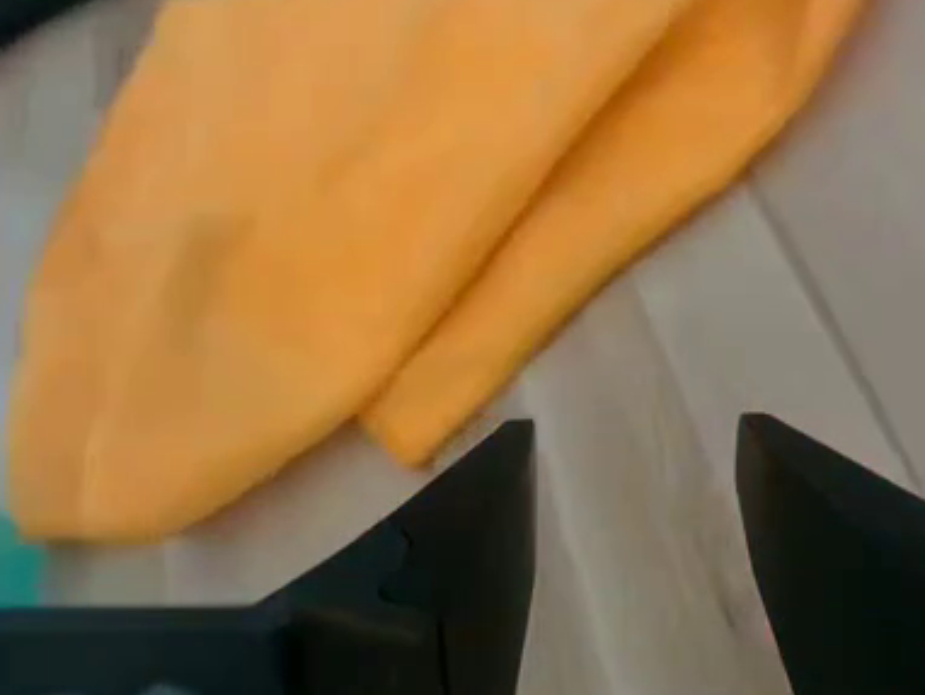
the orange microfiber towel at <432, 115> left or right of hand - left
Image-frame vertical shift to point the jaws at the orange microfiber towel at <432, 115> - up
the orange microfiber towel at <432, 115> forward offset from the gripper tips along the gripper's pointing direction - 19.7 cm
